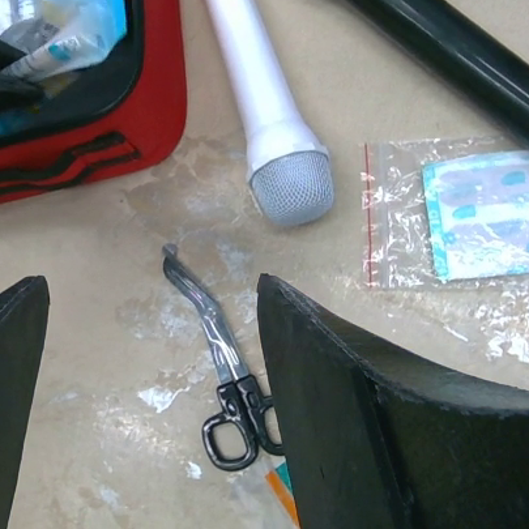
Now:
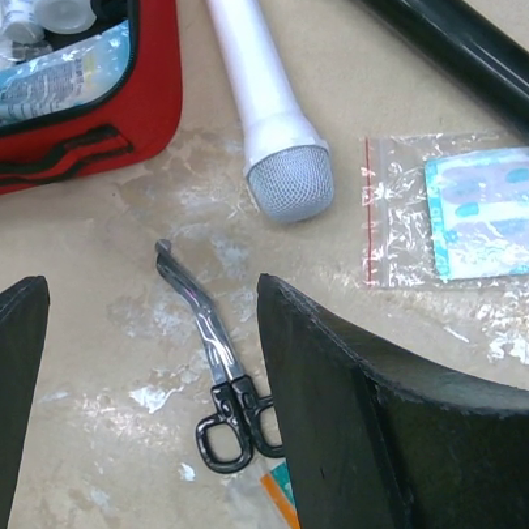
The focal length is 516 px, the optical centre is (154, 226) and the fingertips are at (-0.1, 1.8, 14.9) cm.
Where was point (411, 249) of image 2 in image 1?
[410, 251]
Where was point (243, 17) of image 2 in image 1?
[245, 29]
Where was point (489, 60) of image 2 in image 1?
[483, 68]
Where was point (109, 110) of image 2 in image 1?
[116, 118]
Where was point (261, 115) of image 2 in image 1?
[263, 122]
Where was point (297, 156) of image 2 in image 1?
[297, 161]
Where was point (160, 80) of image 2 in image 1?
[164, 89]
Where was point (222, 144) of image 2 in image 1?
[226, 151]
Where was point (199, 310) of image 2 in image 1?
[204, 312]
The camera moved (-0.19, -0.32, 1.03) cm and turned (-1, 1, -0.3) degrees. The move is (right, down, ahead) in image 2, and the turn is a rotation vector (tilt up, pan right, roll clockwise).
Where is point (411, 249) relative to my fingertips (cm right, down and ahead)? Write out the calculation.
Same point in image 1: (410, 251)
Lens distortion: small
Corrected for the turn = (410, 251) rotated by (1, -1, 0.3) degrees = (399, 243)
Disparity in x = 399 − 411 = -12 px
Pixels from centre = 399 − 154 = 245 px
Depth = (focal length × move right − pixels from centre × move ahead) / disparity = (516 × (-0.19) − 245 × 1.03) / (-12) = (-98.04 − 252.35) / (-12) = -350.39 / (-12) = 29.2 cm
Right of the camera ≈ 14.7 cm
Down from the camera ≈ 1.3 cm
From the fingertips = (right, down, depth) − fingertips = (14.7, 1.3, 29.2) − (-0.1, 1.8, 14.9) = (14.8, -0.5, 14.3) cm
Between the fingers? no
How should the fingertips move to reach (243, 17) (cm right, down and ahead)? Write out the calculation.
Same point in image 1: (245, 29)
Lens distortion: small
Corrected for the turn = (245, 29) rotated by (1, -1, 0.3) degrees = (237, 20)
Disparity in x = 237 − 243 = -6 px, too small to triangulate
Estimated depth ≈ 32.4 cm
Right of the camera = (x − centre x) × depth / focal length = (243 − 154) × 32.4 / 516 = 5.6 cm
Down from the camera = (y − centre y) × depth / focal length = (17 − 226) × 32.4 / 516 = -13.1 cm
From the fingertips = (right, down, depth) − fingertips = (5.6, -13.1, 32.4) − (-0.1, 1.8, 14.9) = (5.7, -14.9, 17.5) cm
Between the fingers? no
